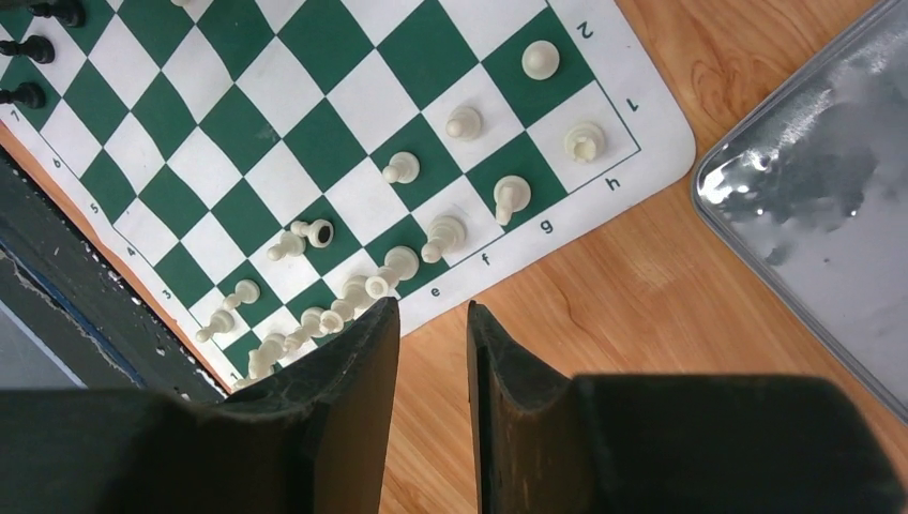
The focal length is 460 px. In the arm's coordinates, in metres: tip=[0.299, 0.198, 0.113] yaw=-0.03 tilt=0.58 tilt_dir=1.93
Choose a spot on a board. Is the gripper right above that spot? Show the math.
Board: pixel (228, 118)
Where the gripper would land: (484, 227)
Offset right in the image ≈ -0.147 m
Offset up in the image ≈ 0.054 m
Image right, in the arm's axes = (cos(yaw), sin(yaw)) = (cos(-0.03), sin(-0.03)) = (1.000, -0.030)
Image up, in the arm's axes = (-sin(yaw), cos(yaw)) = (0.030, 1.000)
Move = offset right × image right + offset up × image up = -0.147 × (1.000, -0.030) + 0.054 × (0.030, 1.000) = (-0.145, 0.058) m
New position = tip + move = (0.299, 0.198) + (-0.145, 0.058) = (0.154, 0.256) m
Distance to move = √((-0.145)² + 0.058²) = 0.156 m
Lined up (within 0.02 m)? 0.156 ≥ 0.02, so no
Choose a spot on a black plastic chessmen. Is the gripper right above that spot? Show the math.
Black plastic chessmen: pixel (35, 47)
Where the gripper would land: (484, 227)
Offset right in the image ≈ -0.266 m
Offset up in the image ≈ 0.093 m
Image right, in the arm's axes = (cos(yaw), sin(yaw)) = (cos(-0.03), sin(-0.03)) = (1.000, -0.030)
Image up, in the arm's axes = (-sin(yaw), cos(yaw)) = (0.030, 1.000)
Move = offset right × image right + offset up × image up = -0.266 × (1.000, -0.030) + 0.093 × (0.030, 1.000) = (-0.263, 0.101) m
New position = tip + move = (0.299, 0.198) + (-0.263, 0.101) = (0.036, 0.299) m
Distance to move = √((-0.263)² + 0.101²) = 0.282 m
Lined up (within 0.02 m)? 0.282 ≥ 0.02, so no
